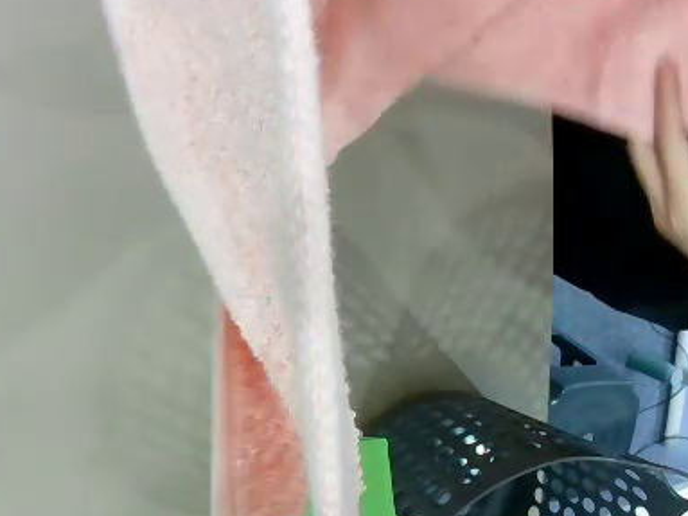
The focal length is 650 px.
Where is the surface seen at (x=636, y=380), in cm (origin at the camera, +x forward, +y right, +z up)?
(185.9, 91.4, -36.4)

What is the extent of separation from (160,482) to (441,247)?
30.6 centimetres

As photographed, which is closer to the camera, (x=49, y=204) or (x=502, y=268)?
(x=49, y=204)

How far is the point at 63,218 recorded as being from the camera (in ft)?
1.461

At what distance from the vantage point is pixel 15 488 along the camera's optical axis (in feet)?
1.504

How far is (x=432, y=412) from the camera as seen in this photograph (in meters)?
0.526

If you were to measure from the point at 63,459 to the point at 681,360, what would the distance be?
1933mm

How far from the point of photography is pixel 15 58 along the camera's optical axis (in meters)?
0.415

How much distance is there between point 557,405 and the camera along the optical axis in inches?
48.07

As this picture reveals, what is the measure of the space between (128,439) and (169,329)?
0.097m

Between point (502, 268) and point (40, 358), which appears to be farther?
point (502, 268)

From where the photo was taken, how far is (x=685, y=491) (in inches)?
15.41

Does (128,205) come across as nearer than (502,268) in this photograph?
Yes

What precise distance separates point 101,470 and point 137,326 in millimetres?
125

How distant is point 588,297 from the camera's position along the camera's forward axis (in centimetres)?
176.8

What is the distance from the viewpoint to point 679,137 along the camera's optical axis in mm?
357

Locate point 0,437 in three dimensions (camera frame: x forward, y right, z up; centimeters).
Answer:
(45.0, -27.1, -13.8)
